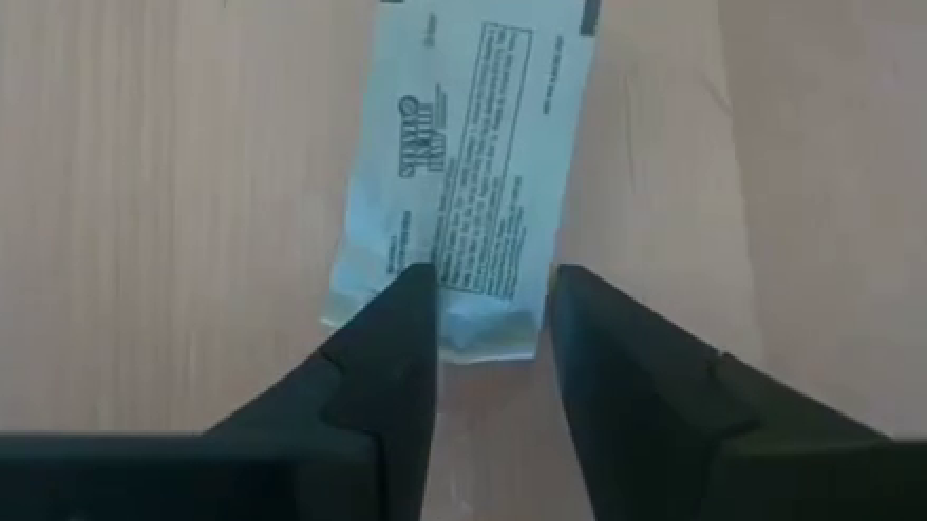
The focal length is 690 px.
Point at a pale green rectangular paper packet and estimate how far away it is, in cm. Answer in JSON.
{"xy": [484, 36], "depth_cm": 10.4}
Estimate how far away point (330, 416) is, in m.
0.06
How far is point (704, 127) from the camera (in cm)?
11.2
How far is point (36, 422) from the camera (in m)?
0.10
